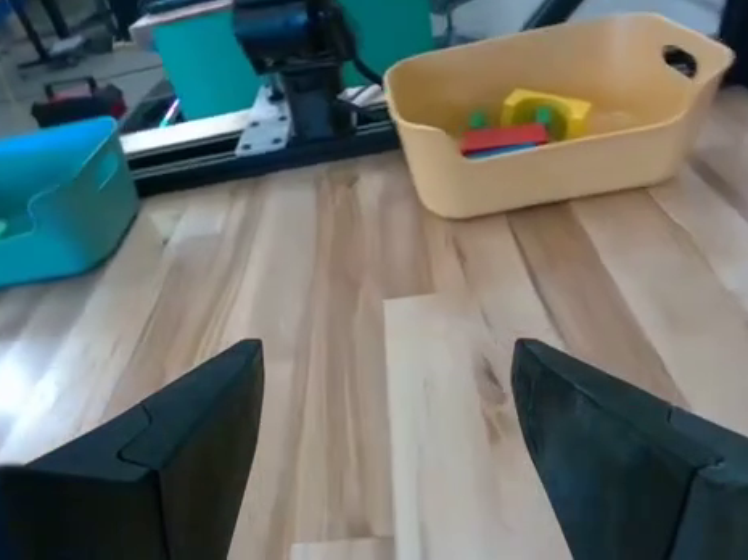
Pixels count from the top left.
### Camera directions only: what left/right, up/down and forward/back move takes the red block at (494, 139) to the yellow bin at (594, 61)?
right 87 millimeters, then up 68 millimeters, then forward 24 millimeters

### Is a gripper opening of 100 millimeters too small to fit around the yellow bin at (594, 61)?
yep

